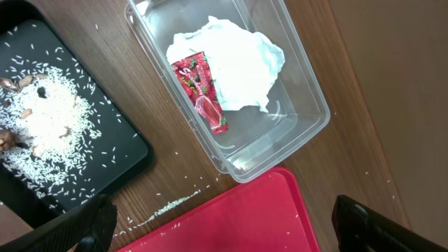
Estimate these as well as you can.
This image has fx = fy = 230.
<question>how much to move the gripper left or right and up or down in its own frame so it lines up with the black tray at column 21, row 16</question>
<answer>left by 11.0 inches, up by 2.8 inches</answer>
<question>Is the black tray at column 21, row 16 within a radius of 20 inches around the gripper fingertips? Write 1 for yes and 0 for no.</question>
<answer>1</answer>
